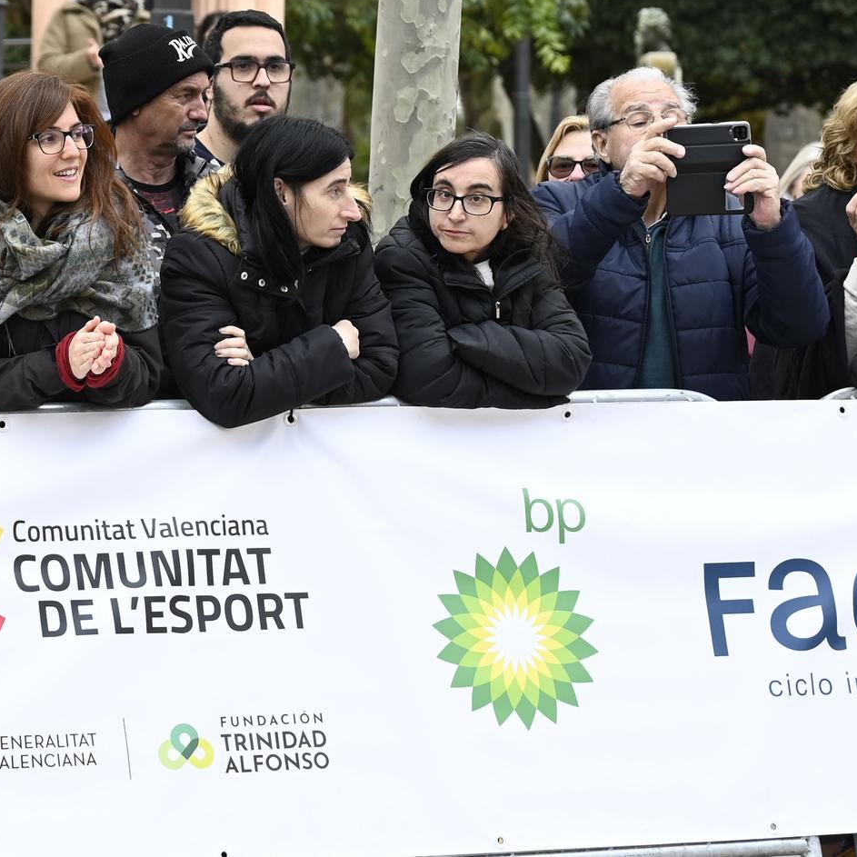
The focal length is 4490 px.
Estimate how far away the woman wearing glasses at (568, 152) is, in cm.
1634.6
